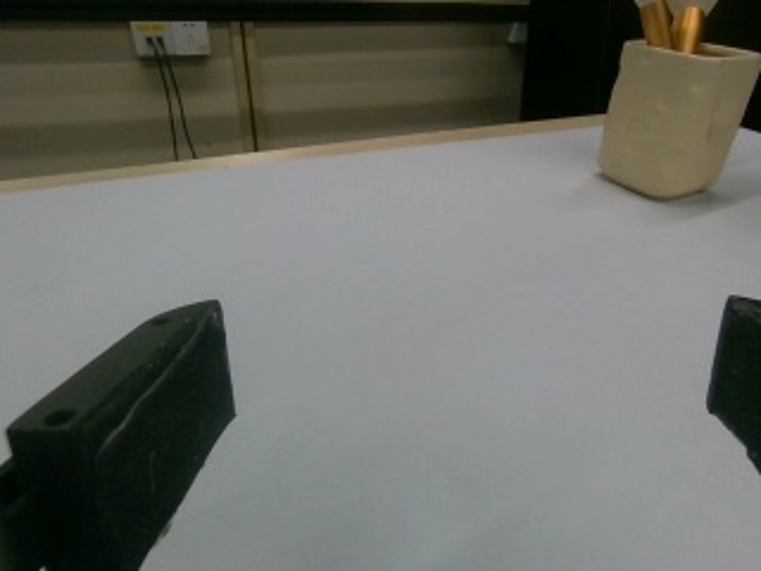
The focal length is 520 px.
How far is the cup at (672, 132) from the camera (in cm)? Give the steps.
Actual span ~ 10.4 cm
Opposite edges: (656, 198), (692, 55)
Span in the image = sqrt((692 - 656)**2 + (198 - 55)**2) = 147 px
Distance = focal length * actual span / span in the image = 520 * 10.4 / 147 = 36.8 cm
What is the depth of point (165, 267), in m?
0.289
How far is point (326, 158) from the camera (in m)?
0.451
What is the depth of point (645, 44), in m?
0.390
